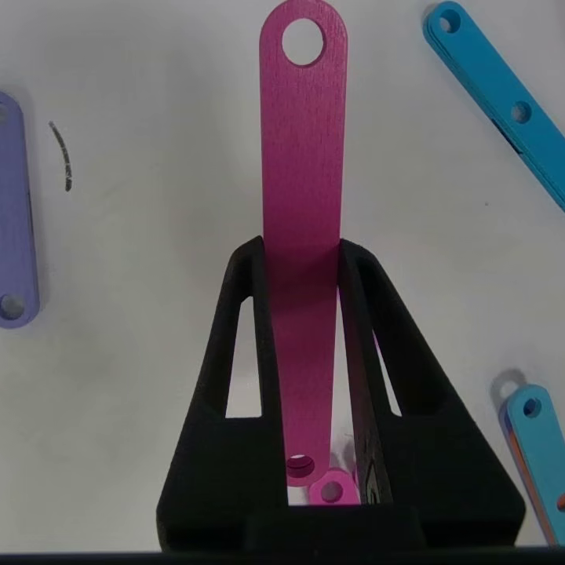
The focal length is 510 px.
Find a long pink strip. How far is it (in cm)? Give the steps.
Position in the image: (301, 180)
Edge pixels: (265, 253), (338, 251)
Span in pixels = √((338 − 265)² + (253 − 251)²) = 73 px
Physical span ≈ 1.8 cm
Depth = focal length × physical span ÷ span in pixels = 510 × 1.8 ÷ 73 = 12.6 cm
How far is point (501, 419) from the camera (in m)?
0.230
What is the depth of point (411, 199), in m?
0.221
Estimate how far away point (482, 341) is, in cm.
22.9
